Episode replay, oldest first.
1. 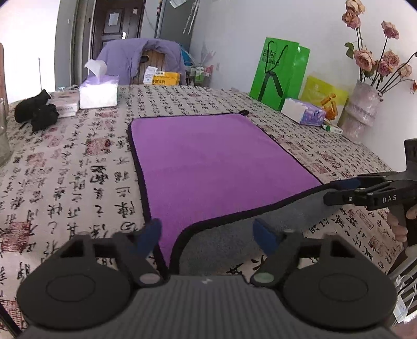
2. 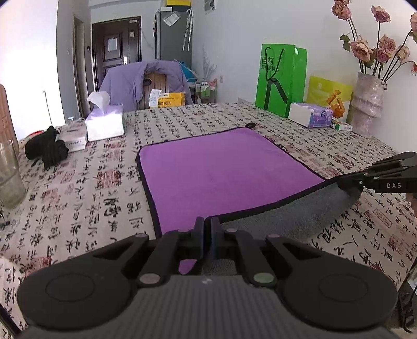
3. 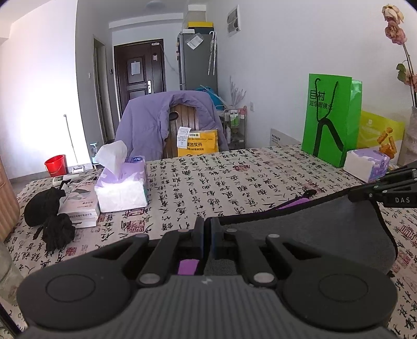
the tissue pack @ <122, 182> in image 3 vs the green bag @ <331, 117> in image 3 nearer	The tissue pack.
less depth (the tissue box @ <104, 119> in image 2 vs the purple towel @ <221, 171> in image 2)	The purple towel.
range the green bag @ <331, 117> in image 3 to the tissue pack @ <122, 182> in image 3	0.586m.
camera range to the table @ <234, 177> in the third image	0.477m.
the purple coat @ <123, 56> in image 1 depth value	0.862m.
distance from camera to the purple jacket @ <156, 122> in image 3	0.919m.
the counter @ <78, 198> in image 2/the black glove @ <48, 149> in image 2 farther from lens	The black glove.
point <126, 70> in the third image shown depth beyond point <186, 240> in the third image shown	3.845m.
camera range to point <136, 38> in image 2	3.651m.
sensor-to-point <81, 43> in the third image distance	1.896m.
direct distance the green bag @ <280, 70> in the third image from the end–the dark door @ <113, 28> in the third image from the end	4.656m.
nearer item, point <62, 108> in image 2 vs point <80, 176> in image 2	Point <80, 176> in image 2.
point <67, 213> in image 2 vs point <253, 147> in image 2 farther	Point <253, 147> in image 2.
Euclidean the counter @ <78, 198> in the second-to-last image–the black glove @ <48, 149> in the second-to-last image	0.190m.
